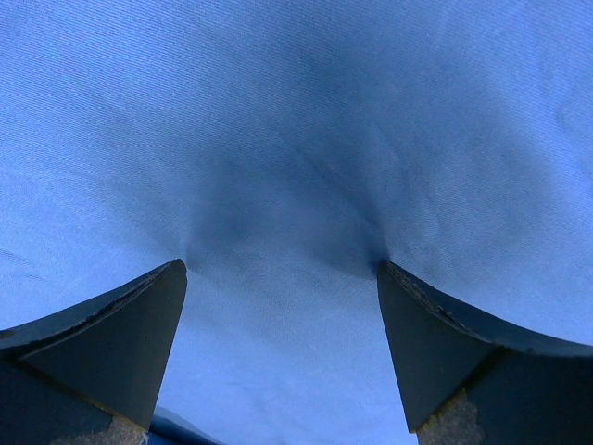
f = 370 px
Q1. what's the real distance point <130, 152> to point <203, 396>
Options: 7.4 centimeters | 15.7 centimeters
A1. 15.7 centimeters

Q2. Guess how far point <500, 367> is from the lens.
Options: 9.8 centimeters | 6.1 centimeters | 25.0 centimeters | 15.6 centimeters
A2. 6.1 centimeters

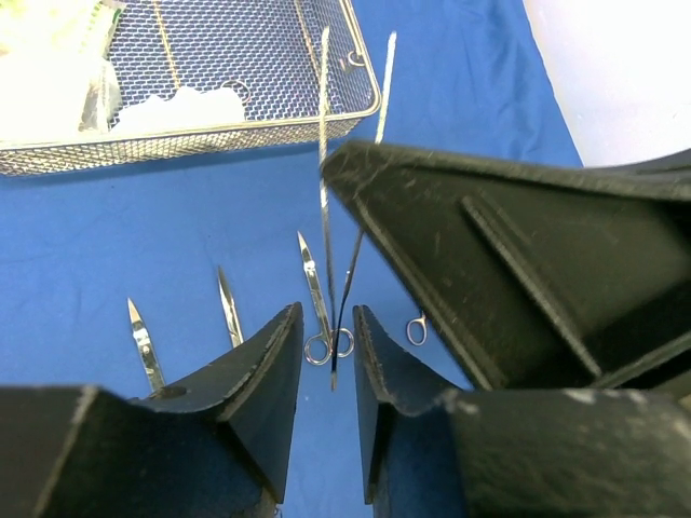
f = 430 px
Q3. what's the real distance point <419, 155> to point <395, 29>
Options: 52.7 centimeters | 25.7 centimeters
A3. 52.7 centimeters

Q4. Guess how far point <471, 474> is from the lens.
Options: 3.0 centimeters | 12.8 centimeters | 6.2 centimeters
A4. 3.0 centimeters

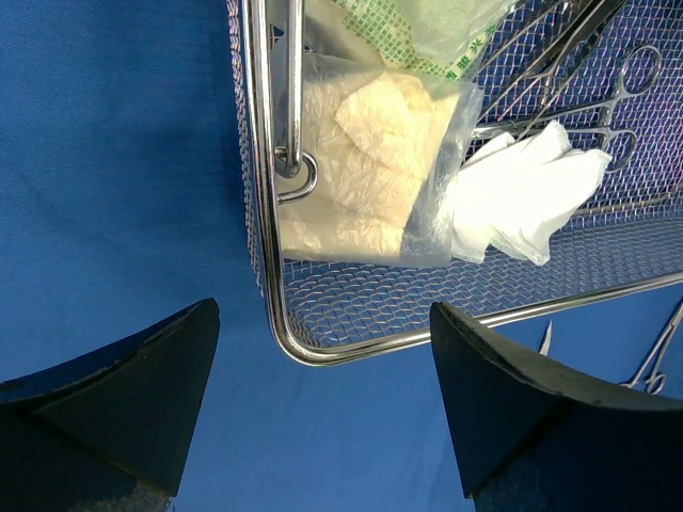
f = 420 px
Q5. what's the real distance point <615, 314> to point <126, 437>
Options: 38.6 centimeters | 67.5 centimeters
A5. 38.6 centimeters

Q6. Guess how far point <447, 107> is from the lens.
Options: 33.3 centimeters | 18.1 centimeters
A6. 18.1 centimeters

